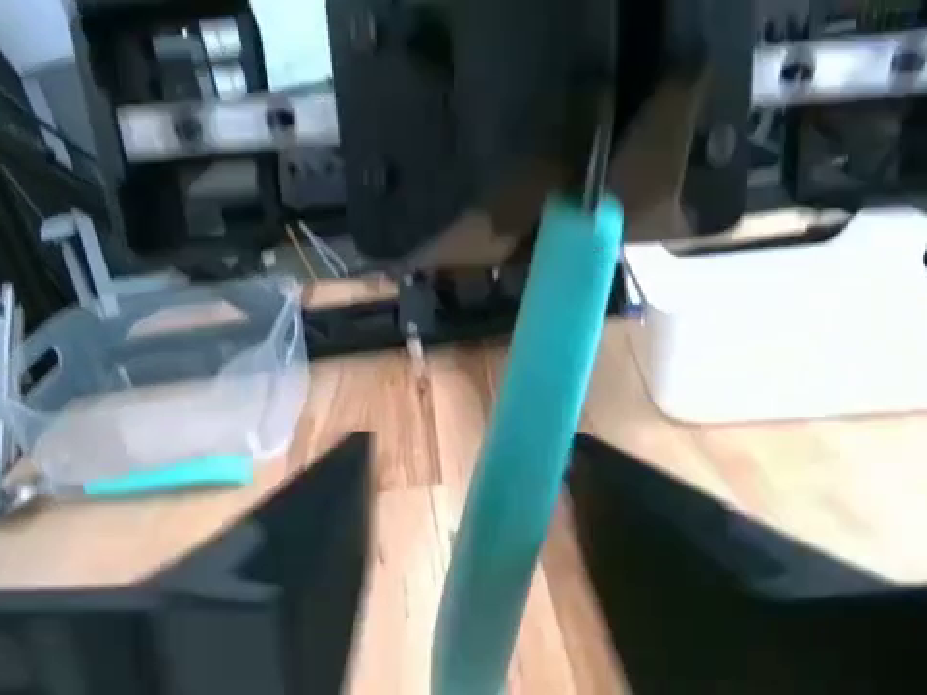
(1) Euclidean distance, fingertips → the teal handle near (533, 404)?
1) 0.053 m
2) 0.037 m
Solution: 2
